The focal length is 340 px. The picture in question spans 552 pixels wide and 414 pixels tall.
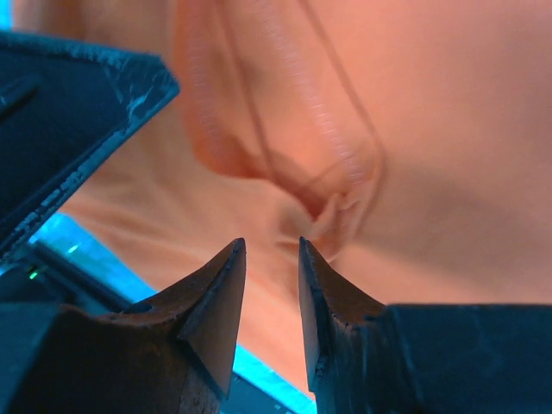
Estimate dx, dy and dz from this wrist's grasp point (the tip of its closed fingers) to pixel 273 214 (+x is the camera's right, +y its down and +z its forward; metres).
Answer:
(0.001, -0.014, 0.029)

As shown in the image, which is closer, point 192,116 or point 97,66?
point 97,66

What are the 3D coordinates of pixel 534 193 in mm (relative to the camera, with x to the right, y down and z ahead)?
(94, -4, 125)

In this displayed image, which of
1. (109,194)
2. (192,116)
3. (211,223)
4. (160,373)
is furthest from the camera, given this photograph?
(109,194)

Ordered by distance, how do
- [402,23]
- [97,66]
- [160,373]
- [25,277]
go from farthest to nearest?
[25,277] > [402,23] > [97,66] > [160,373]

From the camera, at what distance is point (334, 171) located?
154 mm

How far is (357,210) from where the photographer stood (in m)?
0.160

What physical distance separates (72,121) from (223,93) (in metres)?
0.080

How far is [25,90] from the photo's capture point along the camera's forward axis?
81mm

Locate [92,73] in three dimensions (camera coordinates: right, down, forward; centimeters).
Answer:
(-5.0, -3.5, 8.9)

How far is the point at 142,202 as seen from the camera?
21.9 cm

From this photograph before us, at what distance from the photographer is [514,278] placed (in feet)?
0.474

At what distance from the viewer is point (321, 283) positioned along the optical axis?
95mm

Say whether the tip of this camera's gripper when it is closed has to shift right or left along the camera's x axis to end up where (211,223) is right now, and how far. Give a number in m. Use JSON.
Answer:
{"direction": "left", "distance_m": 0.038}

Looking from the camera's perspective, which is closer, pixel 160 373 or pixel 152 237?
pixel 160 373

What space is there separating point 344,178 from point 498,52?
0.072 m

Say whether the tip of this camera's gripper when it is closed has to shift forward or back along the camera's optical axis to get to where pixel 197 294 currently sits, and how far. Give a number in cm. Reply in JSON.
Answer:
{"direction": "back", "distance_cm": 6.2}

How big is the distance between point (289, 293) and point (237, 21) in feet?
0.487

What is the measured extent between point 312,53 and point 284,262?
112 mm

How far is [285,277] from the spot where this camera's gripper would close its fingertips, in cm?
5.8

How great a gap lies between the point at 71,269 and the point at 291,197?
255mm

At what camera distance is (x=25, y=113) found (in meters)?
0.082

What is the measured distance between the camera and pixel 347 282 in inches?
3.79

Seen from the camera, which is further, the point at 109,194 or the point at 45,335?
the point at 109,194

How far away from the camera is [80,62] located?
87 millimetres

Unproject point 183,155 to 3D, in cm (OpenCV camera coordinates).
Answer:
(-5.5, -2.7, 18.7)

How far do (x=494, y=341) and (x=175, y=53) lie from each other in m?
0.167
